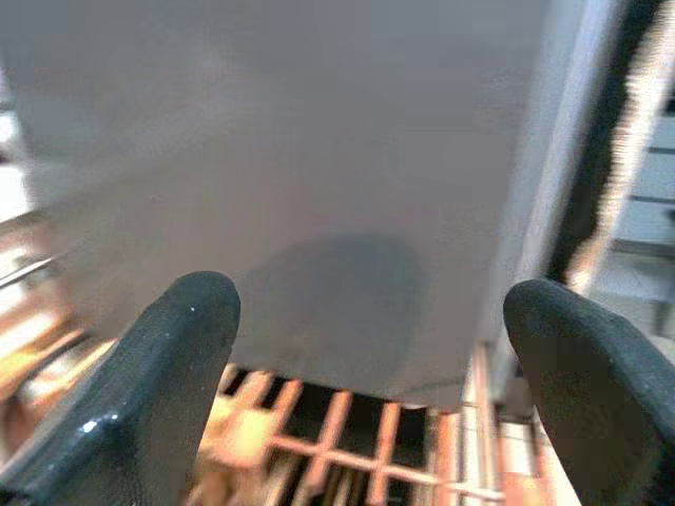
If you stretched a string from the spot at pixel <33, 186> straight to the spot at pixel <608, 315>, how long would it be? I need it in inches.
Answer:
about 18.7 in
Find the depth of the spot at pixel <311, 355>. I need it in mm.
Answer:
about 395 mm
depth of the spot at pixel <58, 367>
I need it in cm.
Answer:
about 42.7 cm
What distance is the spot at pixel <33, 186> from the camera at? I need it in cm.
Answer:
about 40.3 cm
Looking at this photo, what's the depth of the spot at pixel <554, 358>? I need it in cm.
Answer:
about 8.4 cm
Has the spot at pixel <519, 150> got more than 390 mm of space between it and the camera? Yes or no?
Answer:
no
